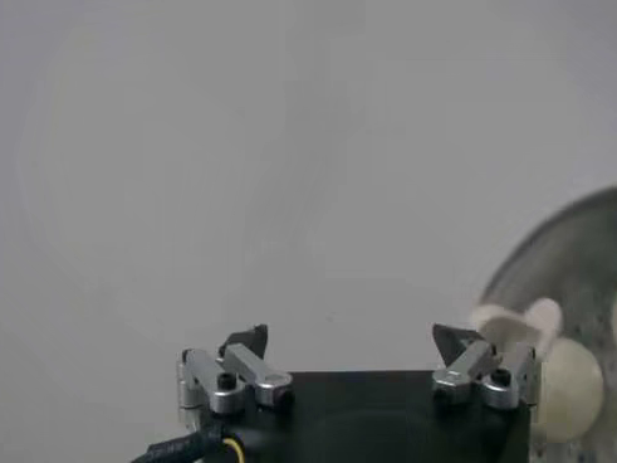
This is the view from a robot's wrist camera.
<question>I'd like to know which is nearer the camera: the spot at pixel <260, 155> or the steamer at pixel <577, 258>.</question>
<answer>steamer at pixel <577, 258></answer>
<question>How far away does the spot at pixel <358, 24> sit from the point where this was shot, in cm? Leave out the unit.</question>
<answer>55.8</answer>
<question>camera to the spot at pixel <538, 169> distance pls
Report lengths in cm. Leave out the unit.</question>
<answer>56.3</answer>
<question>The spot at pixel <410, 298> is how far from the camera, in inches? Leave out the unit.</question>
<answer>22.6</answer>
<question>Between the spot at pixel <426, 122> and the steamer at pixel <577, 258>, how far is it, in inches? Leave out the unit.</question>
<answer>11.8</answer>
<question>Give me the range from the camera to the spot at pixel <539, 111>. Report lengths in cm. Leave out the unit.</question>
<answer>56.0</answer>
